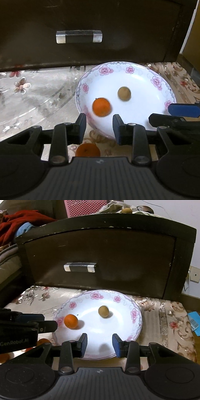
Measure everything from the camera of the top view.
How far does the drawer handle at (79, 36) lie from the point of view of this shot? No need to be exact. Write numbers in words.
twenty-six centimetres

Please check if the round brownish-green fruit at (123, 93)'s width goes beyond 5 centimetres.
nope

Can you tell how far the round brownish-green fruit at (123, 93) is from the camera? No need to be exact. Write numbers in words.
twenty-six centimetres

